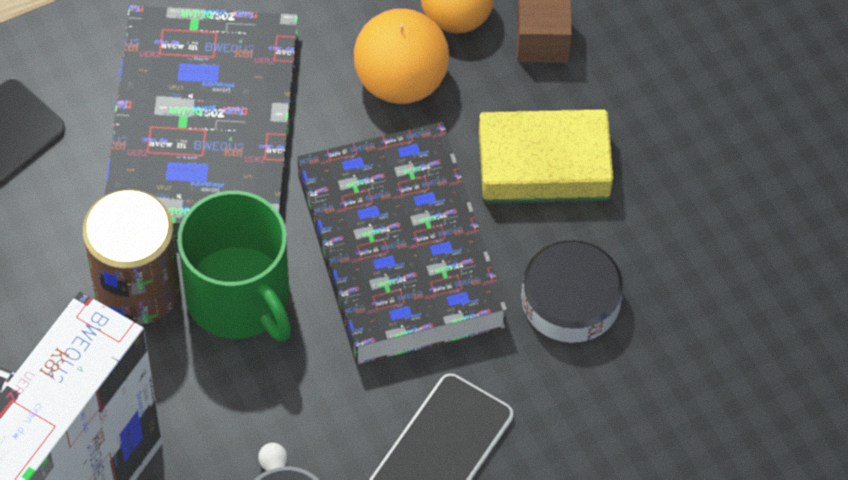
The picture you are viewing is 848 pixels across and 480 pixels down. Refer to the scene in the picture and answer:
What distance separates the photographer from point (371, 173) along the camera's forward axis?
7.683 ft

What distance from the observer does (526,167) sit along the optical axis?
7.695 ft

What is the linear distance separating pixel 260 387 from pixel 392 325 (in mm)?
123

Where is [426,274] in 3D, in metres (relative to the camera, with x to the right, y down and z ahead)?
(0.002, 0.029, 2.294)

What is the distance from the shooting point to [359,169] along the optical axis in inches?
92.27

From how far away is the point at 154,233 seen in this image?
87.54 inches

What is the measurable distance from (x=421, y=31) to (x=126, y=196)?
31.1 centimetres

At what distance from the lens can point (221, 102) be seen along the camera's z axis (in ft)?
7.826

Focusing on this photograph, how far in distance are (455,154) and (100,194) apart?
314mm

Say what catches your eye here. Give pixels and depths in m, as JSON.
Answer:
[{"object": "book", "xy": [203, 105], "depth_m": 2.383}, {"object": "sponge", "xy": [545, 156], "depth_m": 2.351}]

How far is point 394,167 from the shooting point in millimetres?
2345

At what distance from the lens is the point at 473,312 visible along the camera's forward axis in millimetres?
2277

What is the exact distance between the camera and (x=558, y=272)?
90.44 inches

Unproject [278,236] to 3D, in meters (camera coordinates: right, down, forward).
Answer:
(-0.123, -0.003, 2.277)

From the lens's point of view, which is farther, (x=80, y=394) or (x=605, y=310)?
(x=605, y=310)

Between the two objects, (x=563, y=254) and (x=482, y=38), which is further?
(x=482, y=38)

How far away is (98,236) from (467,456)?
0.355m

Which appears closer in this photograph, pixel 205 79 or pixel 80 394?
pixel 80 394
